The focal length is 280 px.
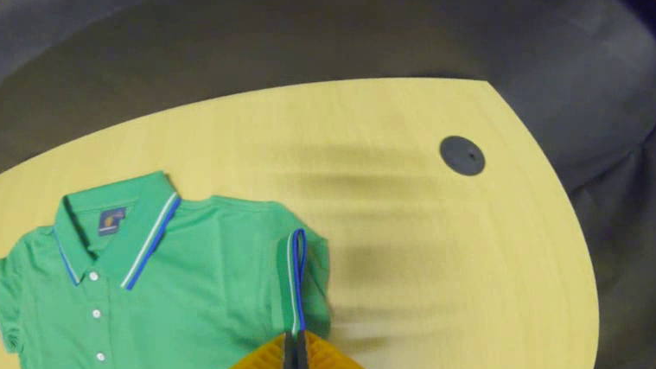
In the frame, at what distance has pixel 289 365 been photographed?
0.094 meters

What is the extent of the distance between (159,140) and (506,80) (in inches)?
19.74

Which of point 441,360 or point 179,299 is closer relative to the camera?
point 441,360

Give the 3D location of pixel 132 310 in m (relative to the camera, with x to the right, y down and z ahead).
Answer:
(-0.168, 0.121, 0.174)

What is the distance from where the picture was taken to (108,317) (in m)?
0.166

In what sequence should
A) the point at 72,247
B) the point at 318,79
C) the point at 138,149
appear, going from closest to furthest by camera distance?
the point at 72,247
the point at 138,149
the point at 318,79

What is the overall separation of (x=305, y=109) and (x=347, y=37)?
10.7cm

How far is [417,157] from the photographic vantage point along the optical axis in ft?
0.913

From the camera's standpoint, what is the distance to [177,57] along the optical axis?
23.5 cm

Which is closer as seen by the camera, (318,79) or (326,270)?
(326,270)

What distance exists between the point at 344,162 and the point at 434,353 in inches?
8.36

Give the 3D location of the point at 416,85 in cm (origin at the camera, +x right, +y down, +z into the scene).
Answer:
(12.2, -15.4, 34.6)

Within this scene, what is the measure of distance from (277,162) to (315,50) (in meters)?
0.150

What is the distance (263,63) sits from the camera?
28.3 centimetres

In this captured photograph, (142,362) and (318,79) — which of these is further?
(318,79)

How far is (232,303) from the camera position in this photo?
191 mm

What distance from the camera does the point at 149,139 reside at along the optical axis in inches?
11.29

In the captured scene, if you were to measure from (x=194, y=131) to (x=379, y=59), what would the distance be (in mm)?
241

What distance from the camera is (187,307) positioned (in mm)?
184

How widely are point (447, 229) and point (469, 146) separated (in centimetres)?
12.4

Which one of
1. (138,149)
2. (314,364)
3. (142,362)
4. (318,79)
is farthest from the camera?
(318,79)

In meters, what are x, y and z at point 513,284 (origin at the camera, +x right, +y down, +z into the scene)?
(0.177, 0.097, 0.202)

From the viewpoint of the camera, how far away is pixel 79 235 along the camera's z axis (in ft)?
0.662
